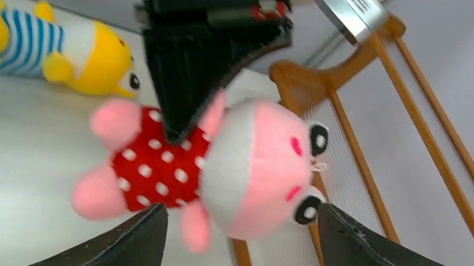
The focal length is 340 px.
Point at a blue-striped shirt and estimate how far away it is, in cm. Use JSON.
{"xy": [36, 37], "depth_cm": 39.4}
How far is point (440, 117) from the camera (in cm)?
43.4
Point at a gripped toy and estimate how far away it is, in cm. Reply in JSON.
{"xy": [240, 172], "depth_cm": 23.4}
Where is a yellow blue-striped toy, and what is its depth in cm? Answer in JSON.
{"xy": [80, 54], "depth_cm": 41.9}
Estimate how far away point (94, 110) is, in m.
0.477
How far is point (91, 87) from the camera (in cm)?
44.5
